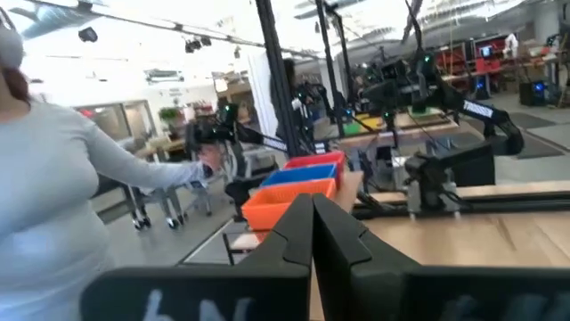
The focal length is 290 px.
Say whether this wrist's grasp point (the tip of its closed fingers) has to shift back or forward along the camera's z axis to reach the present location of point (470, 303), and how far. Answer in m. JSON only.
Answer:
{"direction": "back", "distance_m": 0.075}

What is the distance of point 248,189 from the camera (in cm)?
98.8

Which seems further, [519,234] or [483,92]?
[483,92]

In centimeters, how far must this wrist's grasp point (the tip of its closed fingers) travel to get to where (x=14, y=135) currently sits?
70.2

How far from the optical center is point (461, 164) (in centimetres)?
80.5

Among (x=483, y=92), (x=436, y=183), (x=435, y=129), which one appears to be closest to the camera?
(x=436, y=183)

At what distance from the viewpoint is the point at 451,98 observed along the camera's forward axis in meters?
0.75

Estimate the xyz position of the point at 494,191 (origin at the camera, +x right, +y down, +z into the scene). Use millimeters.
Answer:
(599, 93, 804)

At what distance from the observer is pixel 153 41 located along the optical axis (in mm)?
4368

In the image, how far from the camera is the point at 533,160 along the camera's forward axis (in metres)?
2.83

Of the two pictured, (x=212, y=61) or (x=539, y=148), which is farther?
(x=212, y=61)

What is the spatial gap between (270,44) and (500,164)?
3.09m

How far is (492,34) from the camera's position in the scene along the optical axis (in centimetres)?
434.2

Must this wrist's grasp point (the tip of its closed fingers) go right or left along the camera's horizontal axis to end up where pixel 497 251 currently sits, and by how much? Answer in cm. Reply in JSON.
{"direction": "right", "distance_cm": 42.0}

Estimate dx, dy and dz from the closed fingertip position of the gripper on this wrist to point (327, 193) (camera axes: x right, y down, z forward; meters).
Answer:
(0.067, 0.043, 0.408)

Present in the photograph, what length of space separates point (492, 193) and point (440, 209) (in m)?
0.18

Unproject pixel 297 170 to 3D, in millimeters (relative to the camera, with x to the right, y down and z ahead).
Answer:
(31, 29, 692)

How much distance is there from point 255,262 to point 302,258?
0.036 ft

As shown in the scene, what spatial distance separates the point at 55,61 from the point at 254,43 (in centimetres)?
284.7

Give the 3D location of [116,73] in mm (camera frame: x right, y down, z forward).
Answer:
(-2470, -1250, 4159)

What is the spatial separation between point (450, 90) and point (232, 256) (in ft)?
2.21

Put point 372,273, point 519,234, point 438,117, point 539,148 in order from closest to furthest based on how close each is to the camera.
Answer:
point 372,273 < point 519,234 < point 438,117 < point 539,148

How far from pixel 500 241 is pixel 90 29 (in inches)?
183.64

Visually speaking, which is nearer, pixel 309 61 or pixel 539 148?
pixel 539 148

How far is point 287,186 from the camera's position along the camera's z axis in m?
0.57

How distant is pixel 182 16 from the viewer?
406.3 centimetres

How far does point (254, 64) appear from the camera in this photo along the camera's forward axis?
3.75 meters
